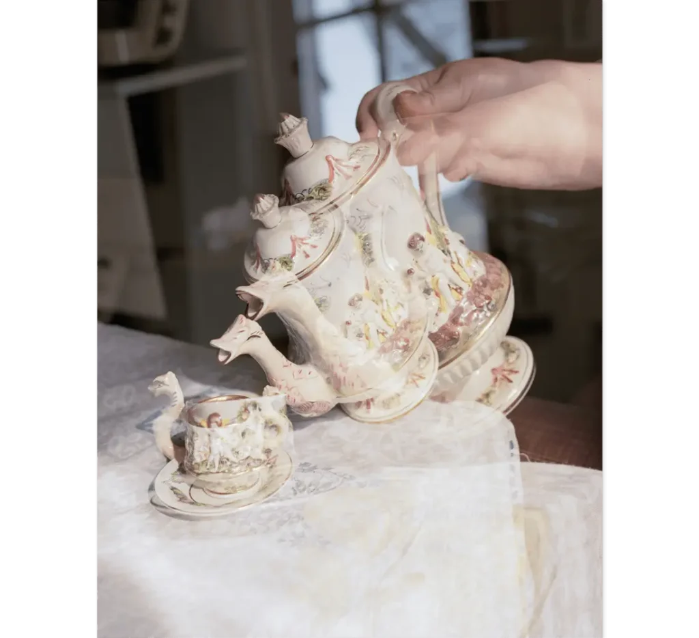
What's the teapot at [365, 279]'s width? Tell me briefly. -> About 0.246 meters across.
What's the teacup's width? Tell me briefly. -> About 0.102 meters across.
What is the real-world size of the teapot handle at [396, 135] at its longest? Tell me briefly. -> My estimate is 0.132 meters.
